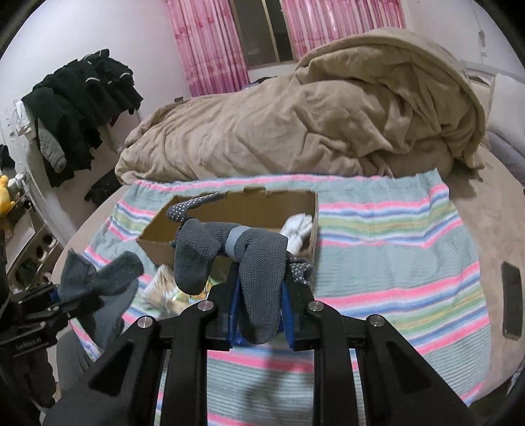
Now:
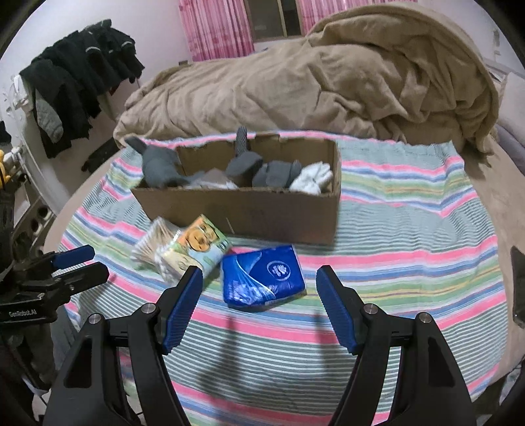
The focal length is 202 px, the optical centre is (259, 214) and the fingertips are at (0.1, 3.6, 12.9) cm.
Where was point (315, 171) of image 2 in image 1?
[298, 223]
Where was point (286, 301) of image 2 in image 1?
[275, 338]
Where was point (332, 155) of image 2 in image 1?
[313, 207]
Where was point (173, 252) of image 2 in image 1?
[175, 300]
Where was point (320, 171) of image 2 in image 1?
[303, 223]
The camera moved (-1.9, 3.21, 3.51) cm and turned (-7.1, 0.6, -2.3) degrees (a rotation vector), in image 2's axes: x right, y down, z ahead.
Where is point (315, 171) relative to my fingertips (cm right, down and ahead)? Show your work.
In image 1: (298, 223)
Lens distortion: too large to triangulate
Depth ≈ 22.9 cm
Right of the camera ≈ 6.7 cm
Down from the camera ≈ -5.1 cm
Offset = (right, down, depth) - fingertips = (6.7, -5.1, 22.9) - (0.1, 3.6, 12.9) = (6.6, -8.7, 10.0) cm
Would the fingertips close on that exact spot? no
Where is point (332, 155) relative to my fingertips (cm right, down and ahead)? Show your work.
In image 1: (313, 207)
Lens distortion: too large to triangulate
Depth ≈ 24.6 cm
Right of the camera ≈ 9.6 cm
Down from the camera ≈ -7.8 cm
Offset = (right, down, depth) - fingertips = (9.6, -7.8, 24.6) - (0.1, 3.6, 12.9) = (9.5, -11.4, 11.7) cm
Would the fingertips close on that exact spot? no
